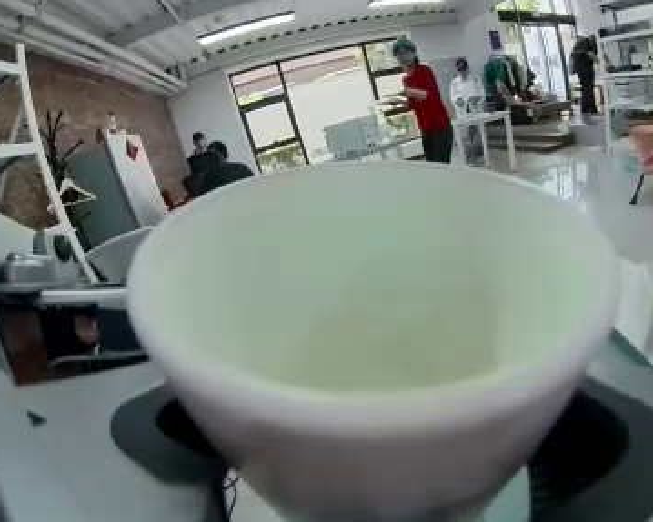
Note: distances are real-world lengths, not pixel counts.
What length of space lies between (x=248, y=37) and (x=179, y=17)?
1.744m

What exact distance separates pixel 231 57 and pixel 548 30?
6321mm

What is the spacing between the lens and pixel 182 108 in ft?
13.922

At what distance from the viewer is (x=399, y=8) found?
3375 mm

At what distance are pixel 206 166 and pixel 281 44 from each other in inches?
128.26

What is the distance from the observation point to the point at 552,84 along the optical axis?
3.813 meters

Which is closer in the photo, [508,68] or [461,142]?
[461,142]

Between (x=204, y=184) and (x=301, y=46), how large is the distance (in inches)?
143.36

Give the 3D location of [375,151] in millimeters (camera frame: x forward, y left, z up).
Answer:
(2039, -377, 864)

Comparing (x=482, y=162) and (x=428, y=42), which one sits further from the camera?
(x=428, y=42)

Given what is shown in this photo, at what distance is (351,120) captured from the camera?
1.882 meters

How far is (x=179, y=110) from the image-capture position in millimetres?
4246

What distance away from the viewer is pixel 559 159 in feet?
8.200

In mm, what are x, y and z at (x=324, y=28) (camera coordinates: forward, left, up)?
(3738, 183, 3947)

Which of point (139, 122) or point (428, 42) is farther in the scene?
point (428, 42)

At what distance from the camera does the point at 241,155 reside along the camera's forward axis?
4.719m

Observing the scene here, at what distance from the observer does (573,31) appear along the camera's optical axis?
3.075m
